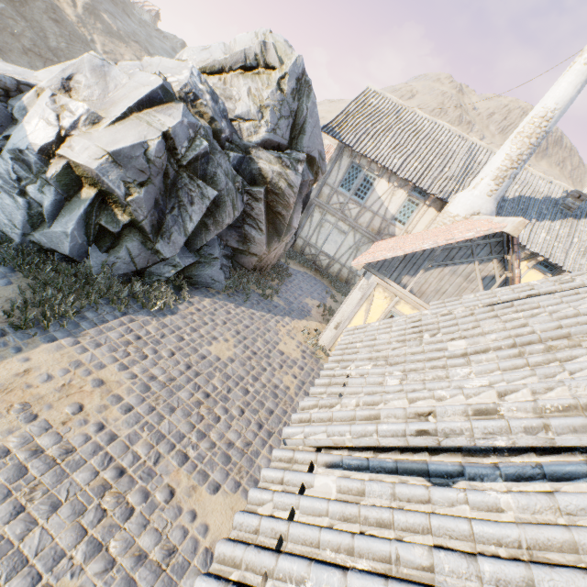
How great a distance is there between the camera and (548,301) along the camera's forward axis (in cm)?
326

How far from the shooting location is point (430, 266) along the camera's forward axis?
7734 millimetres

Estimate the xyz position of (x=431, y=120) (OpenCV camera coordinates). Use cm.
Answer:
(682, -854, 1449)

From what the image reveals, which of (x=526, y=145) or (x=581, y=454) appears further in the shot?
(x=526, y=145)

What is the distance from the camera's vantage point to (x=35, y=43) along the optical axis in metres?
28.5

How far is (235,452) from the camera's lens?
538 centimetres

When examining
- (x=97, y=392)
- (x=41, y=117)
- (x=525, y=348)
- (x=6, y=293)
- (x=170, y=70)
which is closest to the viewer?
(x=525, y=348)

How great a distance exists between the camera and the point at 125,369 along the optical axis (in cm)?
568

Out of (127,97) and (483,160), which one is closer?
(127,97)

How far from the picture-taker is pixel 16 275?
621cm

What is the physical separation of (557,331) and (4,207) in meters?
10.1

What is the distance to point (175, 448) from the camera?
4.95 m

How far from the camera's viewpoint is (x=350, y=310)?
889cm

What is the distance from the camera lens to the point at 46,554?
3.35 metres

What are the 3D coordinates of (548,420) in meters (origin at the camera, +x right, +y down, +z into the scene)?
(1.46, 0.73, 1.69)

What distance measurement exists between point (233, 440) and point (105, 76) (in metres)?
9.58

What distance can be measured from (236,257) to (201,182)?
3.19 m

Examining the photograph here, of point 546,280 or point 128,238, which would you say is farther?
point 128,238

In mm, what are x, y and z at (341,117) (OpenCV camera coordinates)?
(2278, -8308, 13883)

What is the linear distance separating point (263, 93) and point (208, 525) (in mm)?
10994

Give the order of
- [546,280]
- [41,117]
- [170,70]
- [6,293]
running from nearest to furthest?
[546,280] → [6,293] → [41,117] → [170,70]

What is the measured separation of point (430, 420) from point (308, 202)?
1404 centimetres

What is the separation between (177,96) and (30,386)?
26.1ft
